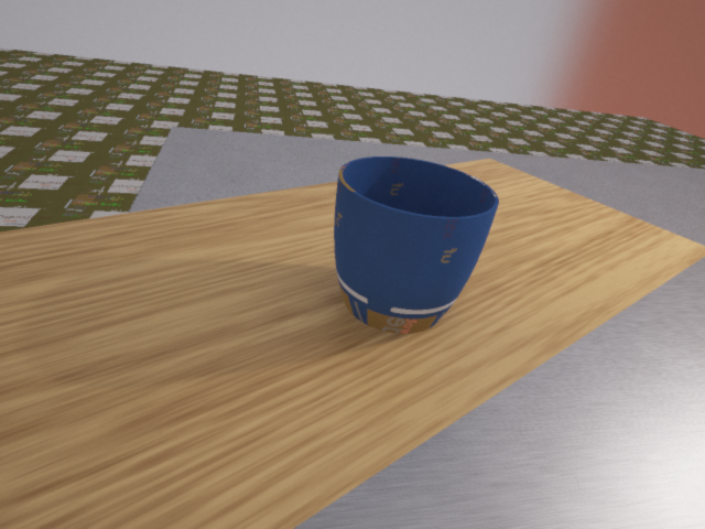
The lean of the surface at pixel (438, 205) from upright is 4 deg.
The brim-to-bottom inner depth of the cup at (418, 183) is 7.6 cm.
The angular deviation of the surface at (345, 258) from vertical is 8 deg.
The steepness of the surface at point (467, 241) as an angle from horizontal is 88 deg.
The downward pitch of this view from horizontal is 31 deg.
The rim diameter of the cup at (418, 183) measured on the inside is 8.8 cm.
